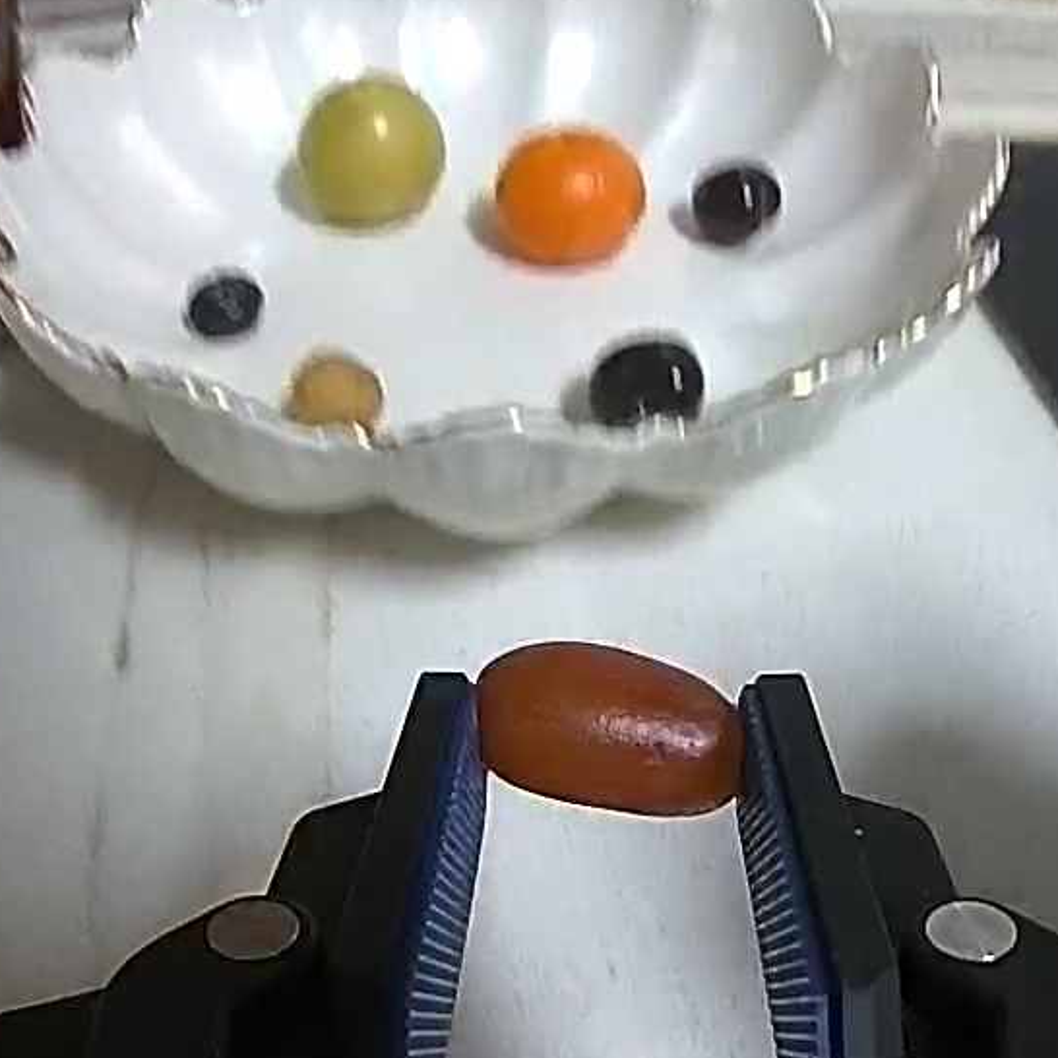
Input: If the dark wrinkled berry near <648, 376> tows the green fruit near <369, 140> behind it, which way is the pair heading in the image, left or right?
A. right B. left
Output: A. right
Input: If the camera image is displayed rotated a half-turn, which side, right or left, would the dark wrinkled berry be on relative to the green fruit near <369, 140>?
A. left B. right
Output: A. left
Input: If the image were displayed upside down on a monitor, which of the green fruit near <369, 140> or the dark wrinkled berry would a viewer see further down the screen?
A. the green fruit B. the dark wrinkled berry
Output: A. the green fruit
